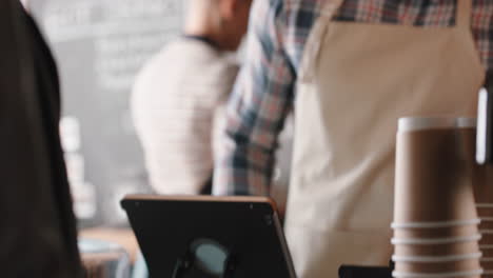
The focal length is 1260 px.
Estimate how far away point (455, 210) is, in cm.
133.1
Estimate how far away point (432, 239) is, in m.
1.318
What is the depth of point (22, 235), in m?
1.059
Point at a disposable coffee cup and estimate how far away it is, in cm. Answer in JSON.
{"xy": [432, 173], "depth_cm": 133.3}
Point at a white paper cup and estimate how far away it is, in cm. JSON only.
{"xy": [439, 231], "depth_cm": 131.9}
